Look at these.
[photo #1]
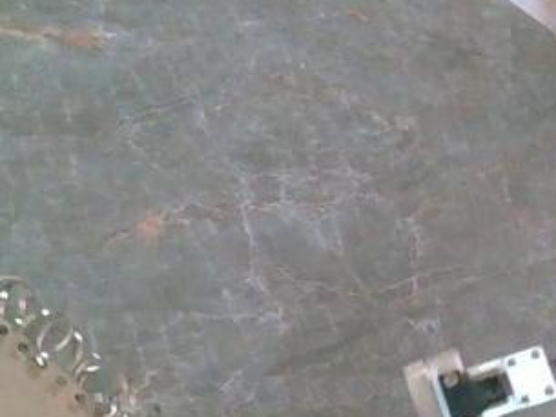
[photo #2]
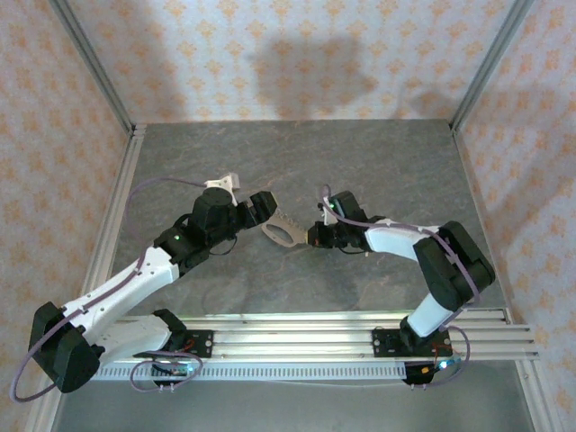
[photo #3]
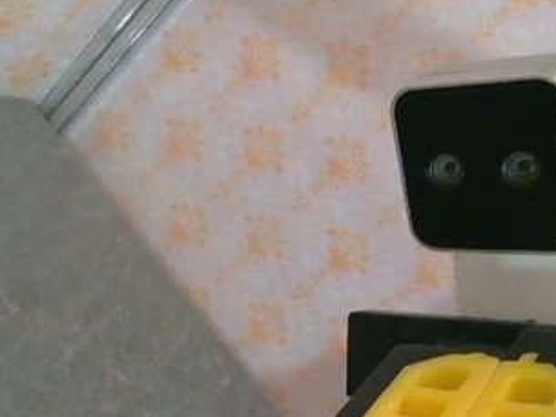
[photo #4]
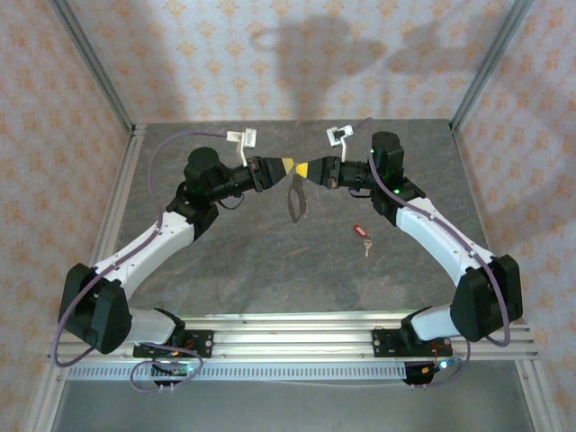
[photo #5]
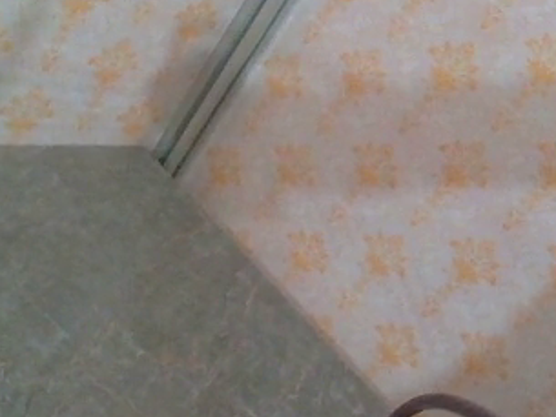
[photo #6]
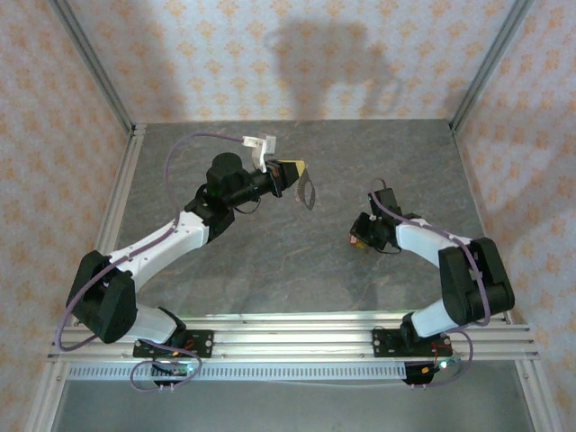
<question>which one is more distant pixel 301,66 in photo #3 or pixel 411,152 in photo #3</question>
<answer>Pixel 301,66 in photo #3, by depth.</answer>
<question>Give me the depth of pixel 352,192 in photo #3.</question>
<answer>744 millimetres from the camera.</answer>
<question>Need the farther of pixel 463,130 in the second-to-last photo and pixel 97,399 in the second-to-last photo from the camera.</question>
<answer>That would be pixel 463,130 in the second-to-last photo.</answer>
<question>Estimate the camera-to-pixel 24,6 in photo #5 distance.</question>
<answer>I'd say 601 millimetres.</answer>
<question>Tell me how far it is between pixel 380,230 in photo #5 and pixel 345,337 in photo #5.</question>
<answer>It's about 125 millimetres.</answer>
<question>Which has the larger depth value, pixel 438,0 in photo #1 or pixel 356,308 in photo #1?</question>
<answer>That's pixel 438,0 in photo #1.</answer>
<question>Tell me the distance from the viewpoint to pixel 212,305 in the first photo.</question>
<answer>359 millimetres, roughly.</answer>
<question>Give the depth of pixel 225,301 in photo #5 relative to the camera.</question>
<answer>The depth is 684 millimetres.</answer>
